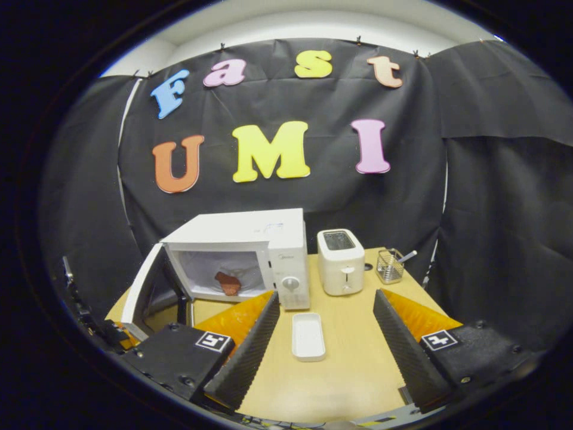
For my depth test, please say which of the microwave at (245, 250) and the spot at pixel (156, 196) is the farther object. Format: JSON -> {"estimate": "spot at pixel (156, 196)"}
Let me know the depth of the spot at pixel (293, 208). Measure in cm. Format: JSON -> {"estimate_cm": 89.6}
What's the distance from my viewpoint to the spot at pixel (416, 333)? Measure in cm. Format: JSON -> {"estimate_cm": 6.3}
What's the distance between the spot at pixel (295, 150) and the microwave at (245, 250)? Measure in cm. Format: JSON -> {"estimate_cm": 60.7}
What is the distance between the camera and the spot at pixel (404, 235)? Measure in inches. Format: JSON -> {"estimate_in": 34.8}
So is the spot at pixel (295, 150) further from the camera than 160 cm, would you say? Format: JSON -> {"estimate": false}
